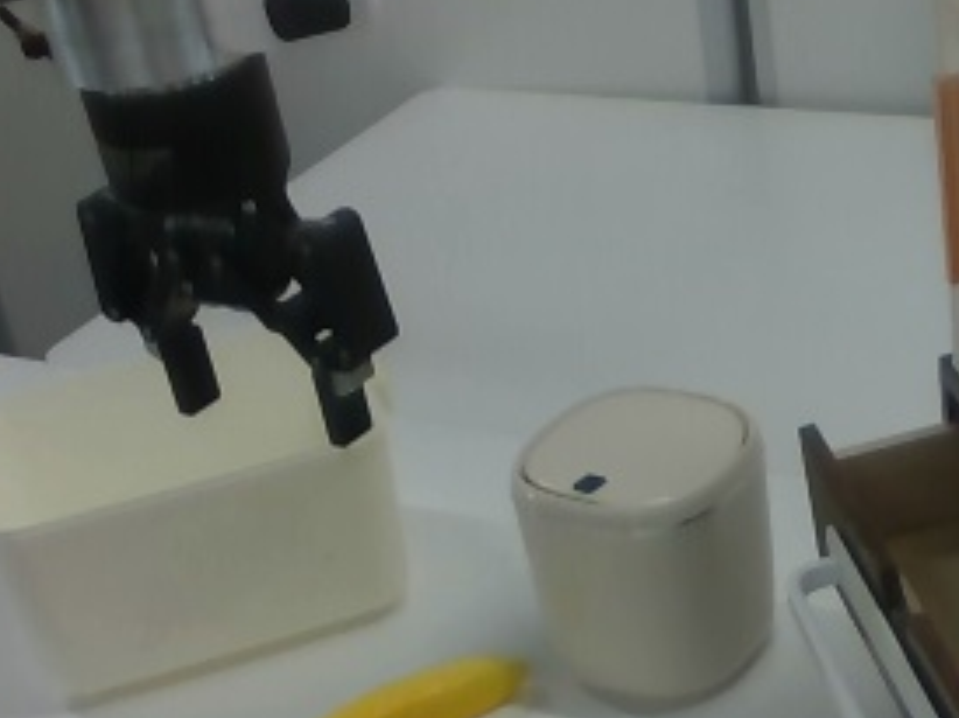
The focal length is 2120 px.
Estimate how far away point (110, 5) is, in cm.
79.7
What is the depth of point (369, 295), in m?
0.87
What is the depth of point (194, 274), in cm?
89.9
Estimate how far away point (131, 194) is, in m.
0.85
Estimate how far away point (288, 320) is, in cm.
87.7
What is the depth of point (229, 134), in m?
0.84
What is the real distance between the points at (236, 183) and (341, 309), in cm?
6.4
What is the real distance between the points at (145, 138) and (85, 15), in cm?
5.3
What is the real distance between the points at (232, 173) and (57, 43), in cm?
8.1
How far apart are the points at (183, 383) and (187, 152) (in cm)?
14.4
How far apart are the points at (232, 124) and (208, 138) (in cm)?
1.2
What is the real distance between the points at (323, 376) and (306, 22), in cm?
14.7
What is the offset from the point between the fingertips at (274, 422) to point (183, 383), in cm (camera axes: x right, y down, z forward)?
-4.3, -1.8, 0.9
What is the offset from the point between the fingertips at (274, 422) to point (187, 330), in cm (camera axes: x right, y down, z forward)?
-4.0, -4.1, 0.7
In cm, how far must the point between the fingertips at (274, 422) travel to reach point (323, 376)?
6.1
